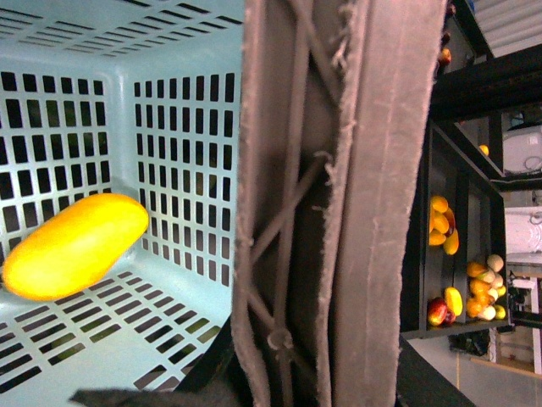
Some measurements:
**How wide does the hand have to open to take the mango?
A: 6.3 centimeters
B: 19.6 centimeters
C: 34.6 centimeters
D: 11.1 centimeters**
A

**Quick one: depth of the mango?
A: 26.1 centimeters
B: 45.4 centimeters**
A

